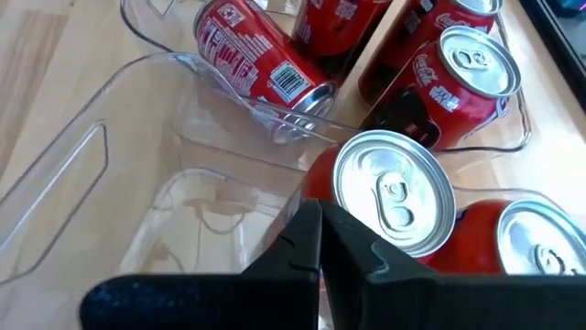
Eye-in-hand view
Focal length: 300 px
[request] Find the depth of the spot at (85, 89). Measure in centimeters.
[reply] 24.9 centimeters
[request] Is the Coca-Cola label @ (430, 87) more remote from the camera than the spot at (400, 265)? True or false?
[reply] True
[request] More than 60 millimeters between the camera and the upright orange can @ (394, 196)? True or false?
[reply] True
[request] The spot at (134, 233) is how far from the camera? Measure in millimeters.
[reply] 212 millimeters
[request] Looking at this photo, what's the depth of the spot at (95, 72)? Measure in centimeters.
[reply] 25.7 centimeters
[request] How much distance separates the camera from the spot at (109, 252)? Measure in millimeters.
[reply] 203 millimeters
